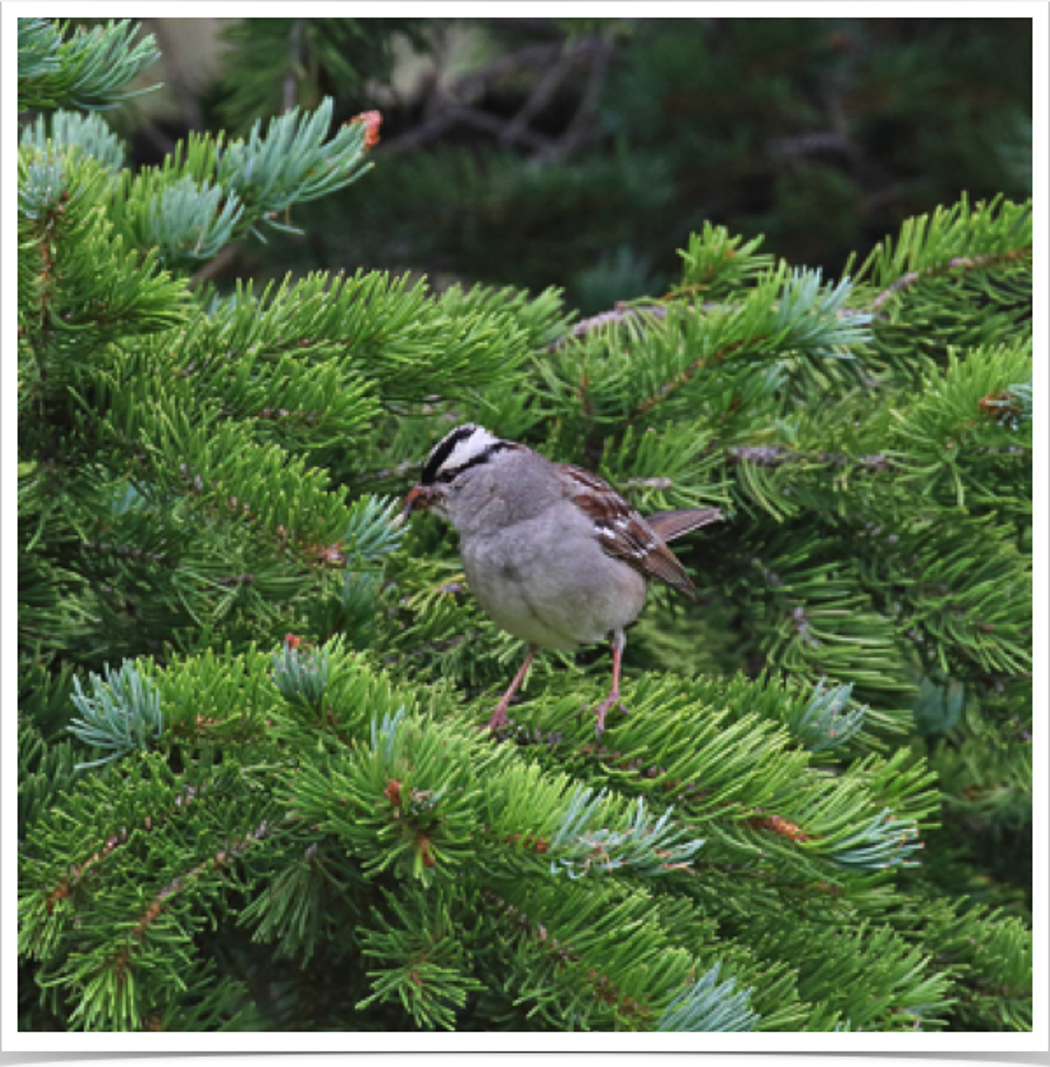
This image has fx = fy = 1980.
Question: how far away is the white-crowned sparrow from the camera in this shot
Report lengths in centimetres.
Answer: ~58.5 centimetres

